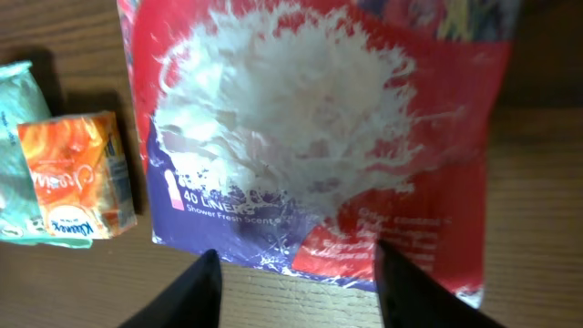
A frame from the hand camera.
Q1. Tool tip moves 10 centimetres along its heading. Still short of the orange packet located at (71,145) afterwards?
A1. Nope

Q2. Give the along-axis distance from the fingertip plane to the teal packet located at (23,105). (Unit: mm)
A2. 103 millimetres

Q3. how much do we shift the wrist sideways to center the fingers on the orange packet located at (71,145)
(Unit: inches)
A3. 4.8 inches to the left

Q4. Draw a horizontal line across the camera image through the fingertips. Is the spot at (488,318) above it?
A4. Nope

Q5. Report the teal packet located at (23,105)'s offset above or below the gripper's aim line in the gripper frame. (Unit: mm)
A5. 29 millimetres up

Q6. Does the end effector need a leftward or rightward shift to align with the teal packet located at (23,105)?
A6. Left

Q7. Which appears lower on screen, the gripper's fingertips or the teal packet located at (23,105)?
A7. The gripper's fingertips

